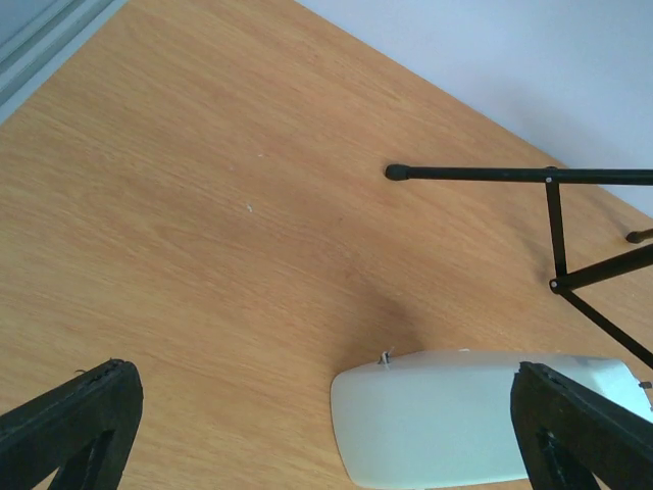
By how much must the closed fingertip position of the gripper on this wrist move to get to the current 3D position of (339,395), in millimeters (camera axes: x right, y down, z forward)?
(12, 87, 217)

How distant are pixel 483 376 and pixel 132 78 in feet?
1.252

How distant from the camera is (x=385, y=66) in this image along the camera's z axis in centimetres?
52.3

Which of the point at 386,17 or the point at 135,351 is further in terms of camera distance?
the point at 386,17

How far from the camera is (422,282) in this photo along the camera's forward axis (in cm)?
40.7

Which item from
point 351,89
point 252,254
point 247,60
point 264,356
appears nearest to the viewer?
point 264,356

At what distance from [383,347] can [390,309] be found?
3.7cm

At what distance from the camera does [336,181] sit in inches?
16.36

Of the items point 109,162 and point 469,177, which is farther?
point 469,177

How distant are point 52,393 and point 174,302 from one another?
24.4 centimetres

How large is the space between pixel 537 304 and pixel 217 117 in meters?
0.406

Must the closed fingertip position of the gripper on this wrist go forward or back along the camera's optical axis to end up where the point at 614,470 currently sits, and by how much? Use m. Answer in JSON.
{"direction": "back", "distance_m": 0.033}

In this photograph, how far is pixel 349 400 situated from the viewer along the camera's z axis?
29.9 cm

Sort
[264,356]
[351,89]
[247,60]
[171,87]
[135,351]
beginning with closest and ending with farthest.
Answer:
[135,351] < [264,356] < [171,87] < [247,60] < [351,89]

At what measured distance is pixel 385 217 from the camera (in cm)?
42.2

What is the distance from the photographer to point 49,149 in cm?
31.6

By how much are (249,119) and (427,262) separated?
235 millimetres

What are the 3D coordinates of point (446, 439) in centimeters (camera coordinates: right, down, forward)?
(7.1, 11.4, 22.8)

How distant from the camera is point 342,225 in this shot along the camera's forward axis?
0.397 m

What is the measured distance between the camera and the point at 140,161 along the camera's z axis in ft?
1.120

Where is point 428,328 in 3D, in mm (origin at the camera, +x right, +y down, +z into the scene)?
(102, 84, 388)

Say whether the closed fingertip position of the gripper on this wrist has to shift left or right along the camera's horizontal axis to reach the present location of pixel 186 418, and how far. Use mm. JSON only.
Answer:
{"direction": "left", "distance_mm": 97}

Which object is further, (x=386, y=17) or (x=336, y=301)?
(x=386, y=17)

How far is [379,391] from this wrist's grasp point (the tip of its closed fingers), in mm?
193

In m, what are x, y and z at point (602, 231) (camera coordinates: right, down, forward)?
(0.400, -0.015, 0.567)

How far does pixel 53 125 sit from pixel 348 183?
0.880ft

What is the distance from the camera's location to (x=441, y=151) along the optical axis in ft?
1.636
